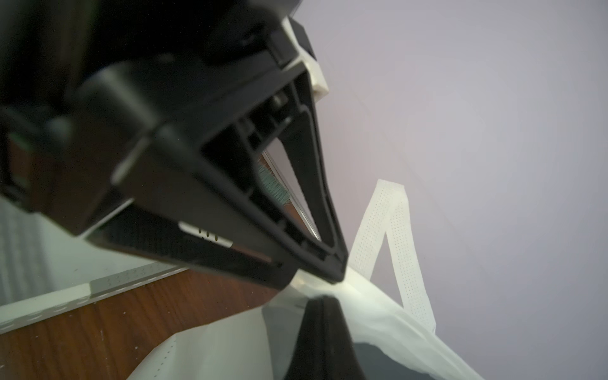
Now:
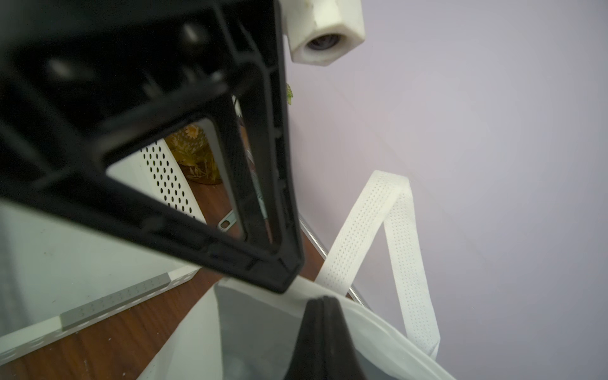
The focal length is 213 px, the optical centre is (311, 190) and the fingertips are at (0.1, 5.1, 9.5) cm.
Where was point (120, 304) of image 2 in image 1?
[138, 280]
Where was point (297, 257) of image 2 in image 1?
[343, 251]
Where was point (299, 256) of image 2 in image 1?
[344, 250]
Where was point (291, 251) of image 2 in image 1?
[339, 247]
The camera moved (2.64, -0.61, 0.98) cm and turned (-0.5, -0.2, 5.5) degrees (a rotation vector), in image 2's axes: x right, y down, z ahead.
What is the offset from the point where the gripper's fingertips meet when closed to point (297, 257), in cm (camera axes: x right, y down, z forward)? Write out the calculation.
Match in image 1: (343, 251)
Lens distortion: small
Corrected for the turn = (343, 251) rotated by (0.5, 0.2, -5.5) degrees = (349, 246)
Disparity in x = 349 - 297 = 52 px
Pixels from centre = 349 - 311 = 38 px
Depth = (focal length * move right - pixels from centre * move ahead) / disparity = (213 * 2.64 - 38 * 0.98) / 52 = (562.32 - 37.24) / 52 = 525.08 / 52 = 10.1 cm
Right of the camera ~ -0.7 cm
Down from the camera ~ 2.9 cm
From the fingertips = (right, down, depth) - fingertips = (-0.7, 2.9, 10.1) - (0.1, 5.1, 9.5) = (-0.8, -2.2, 0.6) cm
Would closing now pinch that exact spot? maybe
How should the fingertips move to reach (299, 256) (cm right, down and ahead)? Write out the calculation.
Match in image 1: (344, 250)
Lens distortion: small
Corrected for the turn = (344, 250) rotated by (0.5, 0.2, -5.5) degrees = (350, 245)
Disparity in x = 350 - 299 = 51 px
Pixels from centre = 350 - 311 = 39 px
Depth = (focal length * move right - pixels from centre * move ahead) / disparity = (213 * 2.64 - 39 * 0.98) / 51 = (562.32 - 38.22) / 51 = 524.1 / 51 = 10.3 cm
Right of the camera ~ -0.6 cm
Down from the camera ~ 2.9 cm
From the fingertips = (right, down, depth) - fingertips = (-0.6, 2.9, 10.3) - (0.1, 5.1, 9.5) = (-0.7, -2.2, 0.8) cm
Would closing now pinch that exact spot? no
